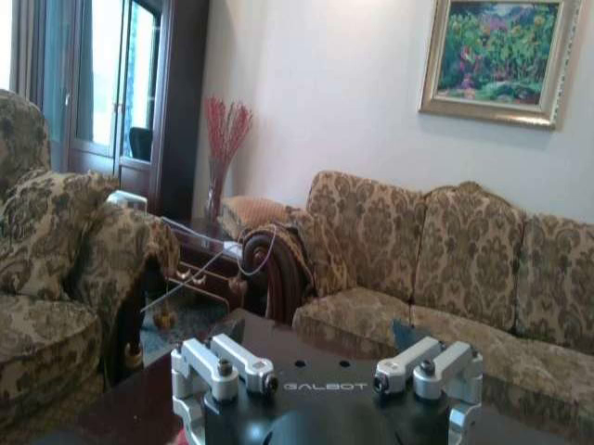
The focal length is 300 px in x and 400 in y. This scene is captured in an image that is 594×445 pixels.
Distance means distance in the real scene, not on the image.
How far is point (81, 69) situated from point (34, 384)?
2538 millimetres

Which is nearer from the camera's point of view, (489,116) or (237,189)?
(489,116)

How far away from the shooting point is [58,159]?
2.687m

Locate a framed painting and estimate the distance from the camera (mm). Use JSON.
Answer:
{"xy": [497, 57], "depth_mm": 1938}

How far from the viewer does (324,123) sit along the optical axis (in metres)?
2.323

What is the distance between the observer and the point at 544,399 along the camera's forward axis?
108.7 centimetres

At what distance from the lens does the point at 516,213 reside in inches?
68.33

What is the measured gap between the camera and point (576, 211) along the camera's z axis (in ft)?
6.012

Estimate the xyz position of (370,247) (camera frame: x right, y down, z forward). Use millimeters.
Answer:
(441, 104, 1884)

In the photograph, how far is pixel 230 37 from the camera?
2.561 meters

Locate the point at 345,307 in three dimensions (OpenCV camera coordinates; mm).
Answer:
(217, 291, 1434)

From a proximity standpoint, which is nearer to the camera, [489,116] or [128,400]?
[128,400]

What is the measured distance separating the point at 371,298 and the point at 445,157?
3.207 ft

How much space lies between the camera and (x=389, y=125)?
7.129ft

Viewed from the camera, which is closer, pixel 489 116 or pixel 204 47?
pixel 489 116

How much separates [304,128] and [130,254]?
1584mm

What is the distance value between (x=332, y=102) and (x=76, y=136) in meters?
2.245

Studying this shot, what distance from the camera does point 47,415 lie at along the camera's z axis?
0.872m
